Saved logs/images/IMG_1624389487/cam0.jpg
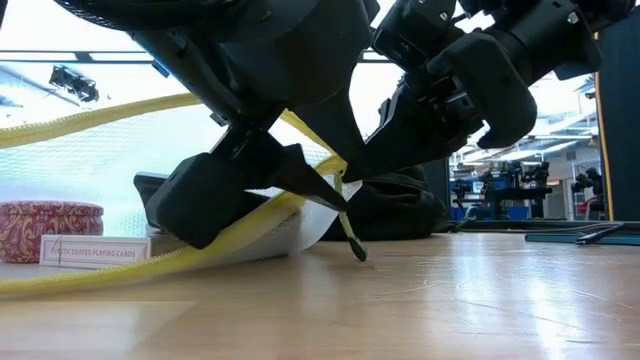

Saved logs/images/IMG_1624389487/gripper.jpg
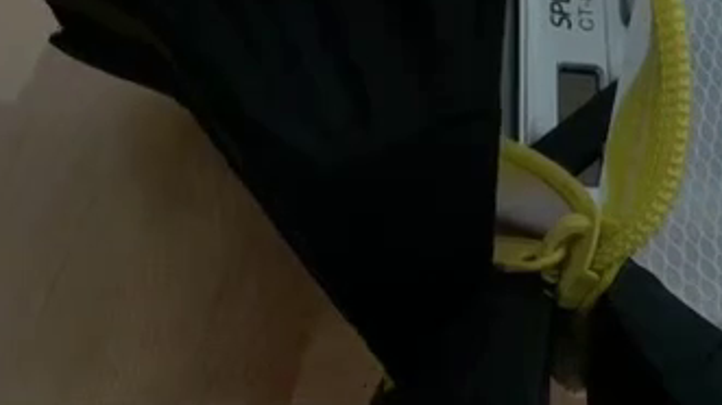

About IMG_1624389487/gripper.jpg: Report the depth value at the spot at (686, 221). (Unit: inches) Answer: approximately 6.0 in
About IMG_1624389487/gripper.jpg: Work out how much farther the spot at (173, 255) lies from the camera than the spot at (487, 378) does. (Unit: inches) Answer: approximately 4.5 in
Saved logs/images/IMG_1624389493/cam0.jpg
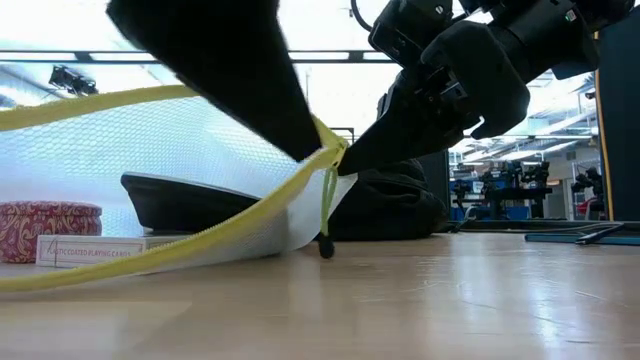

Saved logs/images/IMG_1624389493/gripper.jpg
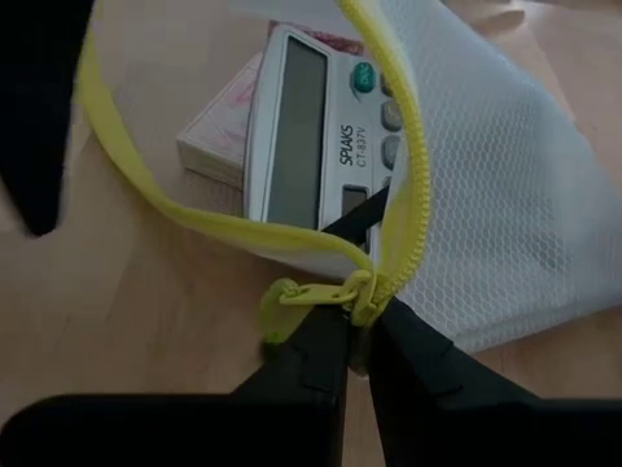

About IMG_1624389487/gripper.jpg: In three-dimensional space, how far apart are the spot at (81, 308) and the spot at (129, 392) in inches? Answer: approximately 0.9 in
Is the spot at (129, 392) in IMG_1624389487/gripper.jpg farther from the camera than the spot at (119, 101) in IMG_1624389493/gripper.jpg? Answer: no
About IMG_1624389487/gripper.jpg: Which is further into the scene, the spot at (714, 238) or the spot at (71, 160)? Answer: the spot at (71, 160)
